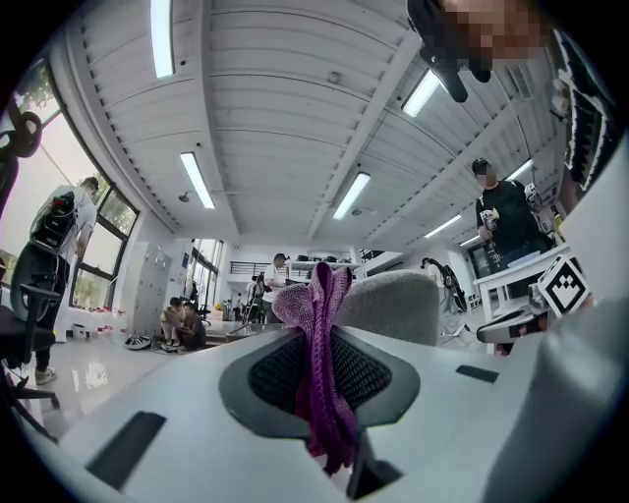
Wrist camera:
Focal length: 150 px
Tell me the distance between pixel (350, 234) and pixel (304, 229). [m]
1.4 metres
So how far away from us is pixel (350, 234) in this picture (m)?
4.4 metres
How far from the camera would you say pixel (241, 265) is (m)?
4.8 metres
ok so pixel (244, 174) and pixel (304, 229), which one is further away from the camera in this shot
Pixel (304, 229)
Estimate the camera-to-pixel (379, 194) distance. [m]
2.8 metres
